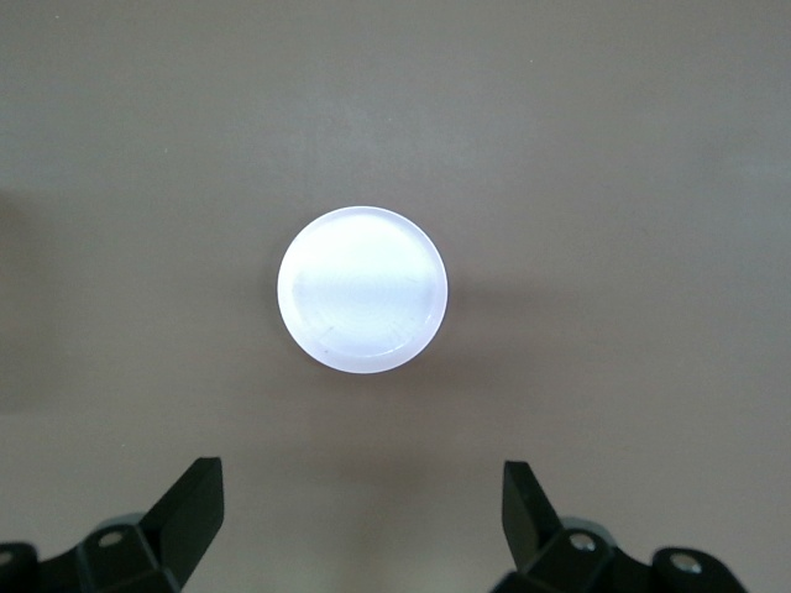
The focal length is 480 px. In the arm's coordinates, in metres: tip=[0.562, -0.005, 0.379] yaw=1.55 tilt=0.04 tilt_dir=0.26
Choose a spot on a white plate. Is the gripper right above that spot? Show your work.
White plate: pixel (362, 288)
Spot straight below the gripper: (381, 299)
Error right in the image ≈ -0.020 m
Error up in the image ≈ 0.013 m
Image right, in the arm's axes = (cos(yaw), sin(yaw)) = (cos(1.55), sin(1.55)) = (0.021, 1.000)
Image up, in the arm's axes = (-sin(yaw), cos(yaw)) = (-1.000, 0.021)
Move = error right · image right + error up · image up = -0.020 · (0.021, 1.000) + 0.013 · (-1.000, 0.021) = (-0.013, -0.020) m
Goal = tip + move = (0.562, -0.005) + (-0.013, -0.020) = (0.549, -0.025) m
Length of the move = √((-0.013)² + (-0.020)²) = 0.024 m
Lined up (within 0.02 m)? 0.024 ≥ 0.02, so no
